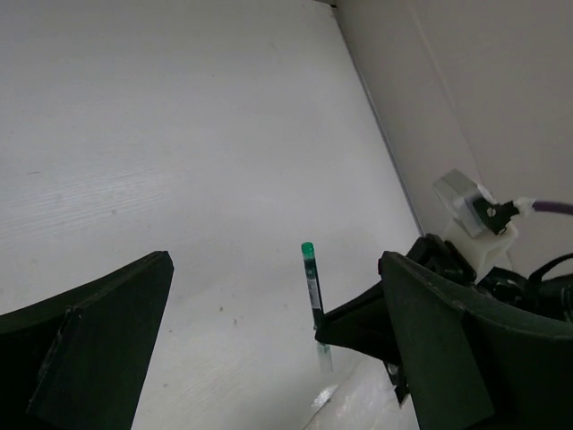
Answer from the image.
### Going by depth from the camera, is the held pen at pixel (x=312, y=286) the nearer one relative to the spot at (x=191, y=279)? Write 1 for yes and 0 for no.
1

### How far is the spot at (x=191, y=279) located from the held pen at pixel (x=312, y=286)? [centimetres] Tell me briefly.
Roughly 20.6 centimetres in a straight line.

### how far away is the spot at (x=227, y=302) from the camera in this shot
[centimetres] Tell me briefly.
Somewhere near 45.4 centimetres.

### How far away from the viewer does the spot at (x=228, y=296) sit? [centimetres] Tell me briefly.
45.7 centimetres, roughly.

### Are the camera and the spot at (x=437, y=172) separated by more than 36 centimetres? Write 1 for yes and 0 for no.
1

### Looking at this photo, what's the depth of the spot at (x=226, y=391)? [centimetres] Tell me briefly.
Looks like 42.4 centimetres.

